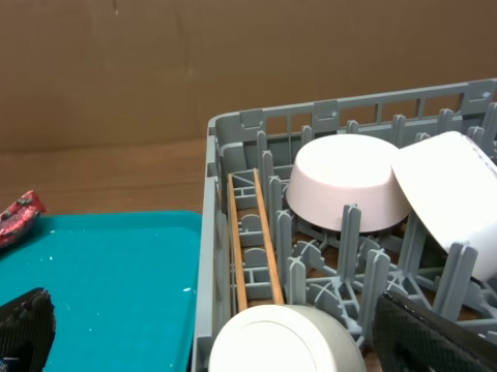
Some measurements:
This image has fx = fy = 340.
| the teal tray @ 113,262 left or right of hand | Left. |
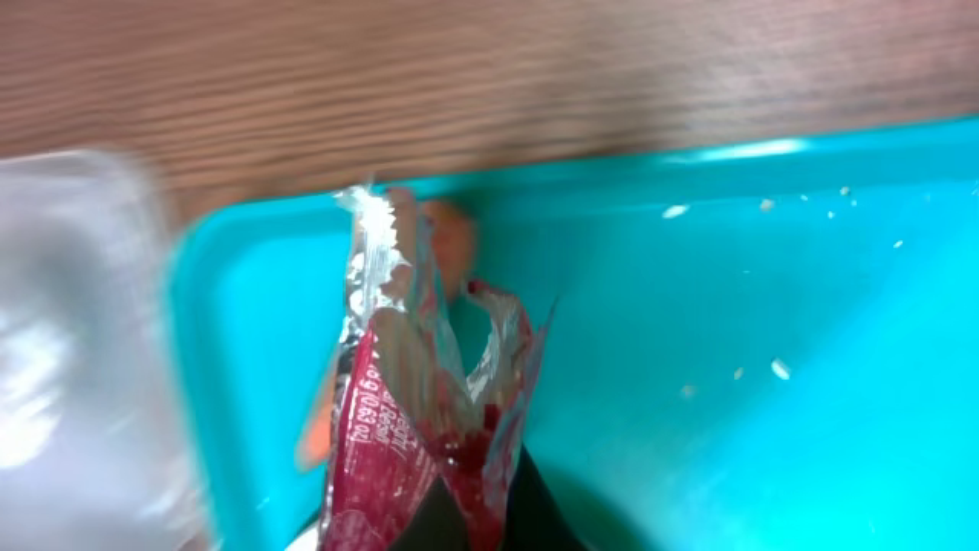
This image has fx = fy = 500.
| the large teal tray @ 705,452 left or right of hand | Right. |
